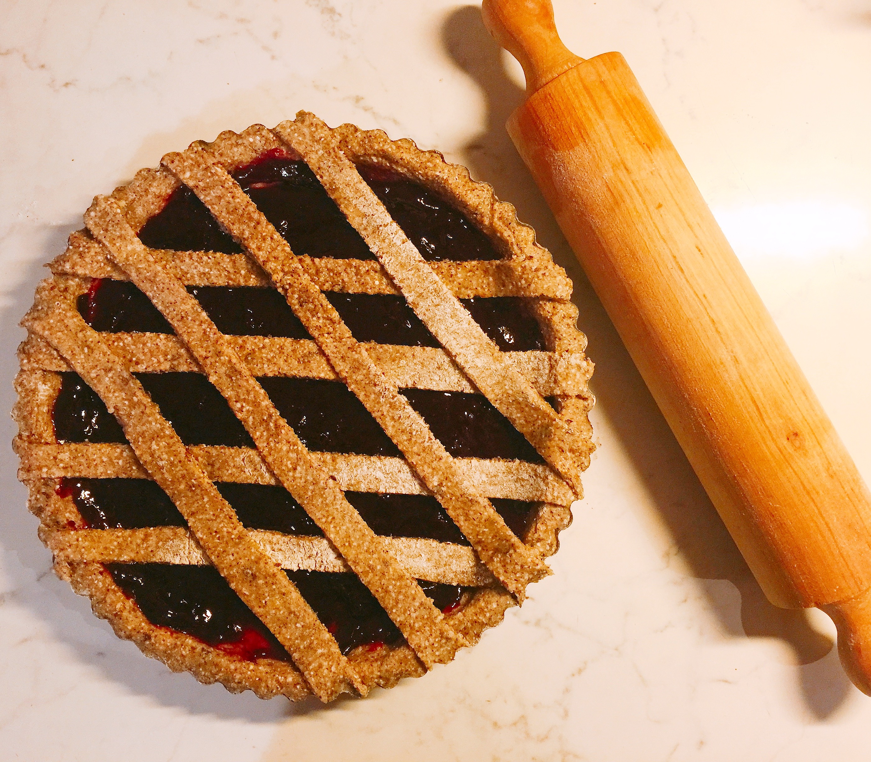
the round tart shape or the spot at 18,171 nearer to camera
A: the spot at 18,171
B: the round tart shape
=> B: the round tart shape
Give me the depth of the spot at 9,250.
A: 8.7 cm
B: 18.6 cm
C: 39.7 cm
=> C: 39.7 cm
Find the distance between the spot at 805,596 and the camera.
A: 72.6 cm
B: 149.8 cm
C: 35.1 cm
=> C: 35.1 cm
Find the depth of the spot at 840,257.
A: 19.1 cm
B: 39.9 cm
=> B: 39.9 cm
